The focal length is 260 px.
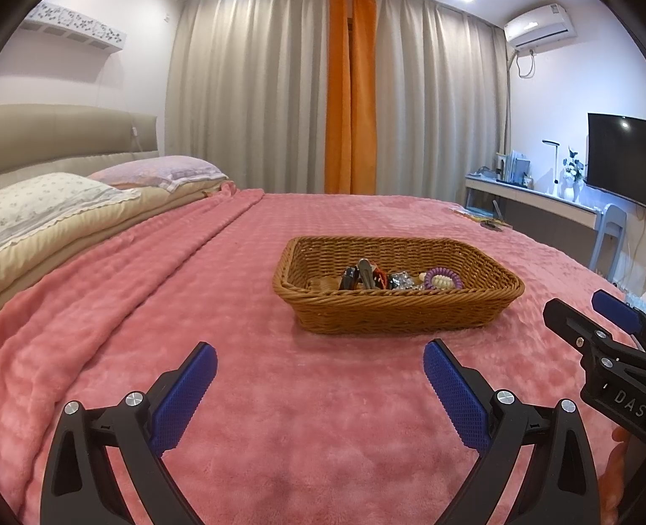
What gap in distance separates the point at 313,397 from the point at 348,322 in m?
0.088

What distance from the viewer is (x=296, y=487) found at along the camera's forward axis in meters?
0.110

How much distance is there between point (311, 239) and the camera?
386 mm

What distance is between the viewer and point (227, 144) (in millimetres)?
1824

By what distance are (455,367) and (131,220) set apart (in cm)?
71.6

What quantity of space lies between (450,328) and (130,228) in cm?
69.2

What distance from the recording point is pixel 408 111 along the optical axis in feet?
5.937

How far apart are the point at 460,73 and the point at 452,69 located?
0.083 m

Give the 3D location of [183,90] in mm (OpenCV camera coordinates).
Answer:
(-1178, -1481, 1610)

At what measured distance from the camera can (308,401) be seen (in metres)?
0.180

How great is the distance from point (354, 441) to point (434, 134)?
227.4 centimetres

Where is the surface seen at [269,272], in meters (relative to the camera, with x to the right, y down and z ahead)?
(-0.085, 0.015, 0.406)

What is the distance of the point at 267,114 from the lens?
5.735ft

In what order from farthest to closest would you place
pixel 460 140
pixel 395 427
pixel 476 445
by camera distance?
pixel 460 140 → pixel 395 427 → pixel 476 445

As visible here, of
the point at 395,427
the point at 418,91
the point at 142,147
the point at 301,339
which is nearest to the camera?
the point at 395,427

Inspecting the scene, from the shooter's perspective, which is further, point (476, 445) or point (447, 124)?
point (447, 124)

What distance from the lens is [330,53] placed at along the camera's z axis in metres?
1.581

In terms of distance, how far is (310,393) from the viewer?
187 mm

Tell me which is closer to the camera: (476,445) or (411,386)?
(476,445)

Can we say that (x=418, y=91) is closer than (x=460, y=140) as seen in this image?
Yes

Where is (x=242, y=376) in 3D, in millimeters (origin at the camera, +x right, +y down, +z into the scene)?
(-69, 97, 200)

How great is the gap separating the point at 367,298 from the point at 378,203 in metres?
1.007

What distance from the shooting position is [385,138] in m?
1.886
